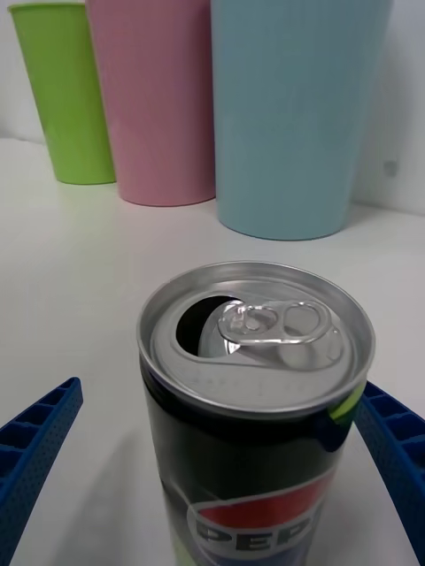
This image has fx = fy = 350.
Okay, how far behind the spot at <16, 386> does the spot at <217, 6> sit in m? Answer: Approximately 0.089m.
Okay, how far behind the spot at <302, 90> does the spot at <88, 244> sit in m? Answer: Approximately 0.071m.
Okay, how far behind the spot at <231, 273> does the spot at <75, 542> sit in m? Answer: Approximately 0.032m.
Is the spot at <65, 511> in excess of 0.2m from the lens? Answer: no
What's the spatial distance between the spot at <302, 90> and the spot at <88, 244> in m? Answer: That's roughly 0.241m.
